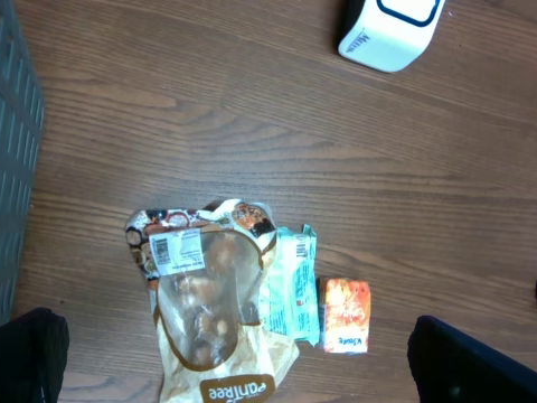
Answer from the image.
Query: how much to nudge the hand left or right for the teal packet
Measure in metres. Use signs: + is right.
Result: 0.052
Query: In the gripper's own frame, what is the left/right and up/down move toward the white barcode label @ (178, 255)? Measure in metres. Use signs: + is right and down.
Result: (-0.054, 0.122)
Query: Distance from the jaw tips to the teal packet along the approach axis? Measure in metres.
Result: 0.223
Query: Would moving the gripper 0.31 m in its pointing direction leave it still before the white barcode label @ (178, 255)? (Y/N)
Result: N
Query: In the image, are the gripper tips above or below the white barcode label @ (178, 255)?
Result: below
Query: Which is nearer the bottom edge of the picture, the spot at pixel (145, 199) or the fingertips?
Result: the fingertips
